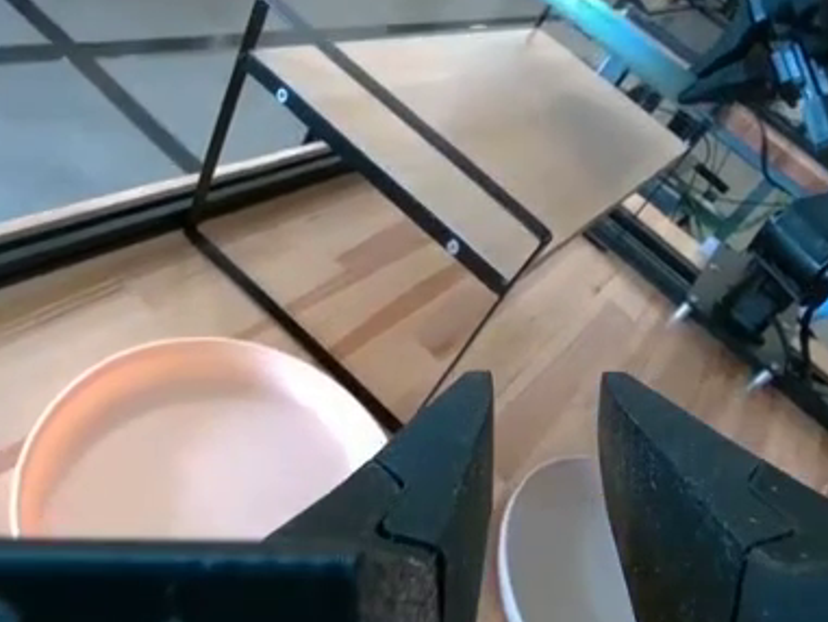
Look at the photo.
Which vertical direction in the image is the pale pink plate at x=164, y=438 from the cream plate at x=540, y=560? Answer up or down. up
Compared with the pale pink plate at x=164, y=438, which side is the cream plate at x=540, y=560 on in the image, left or right? right
